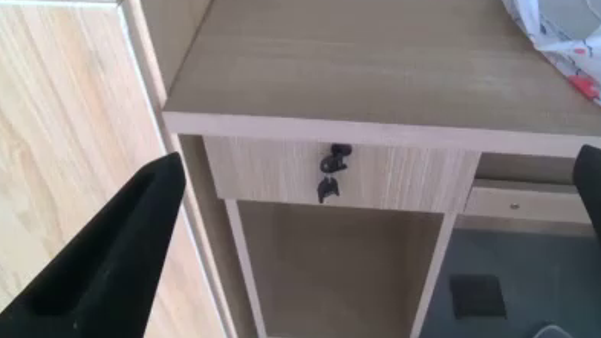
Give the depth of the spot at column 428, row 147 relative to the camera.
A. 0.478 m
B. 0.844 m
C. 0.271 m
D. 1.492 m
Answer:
A
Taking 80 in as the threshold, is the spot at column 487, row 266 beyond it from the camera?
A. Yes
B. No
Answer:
B
